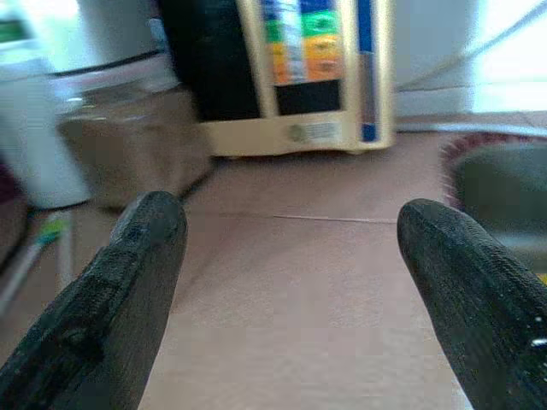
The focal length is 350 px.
1. In the actual world, pixel column 412, row 394 is how far from pixel column 81, row 201? Roughly is fine.
Best guess: 0.39 m.
2. How far does the camera sit from pixel column 81, row 201? Roughly is fine.
0.40 m from the camera.
3. At what distance from the camera does pixel column 156, row 47 appear? Roughly is fine.
0.36 m, roughly.
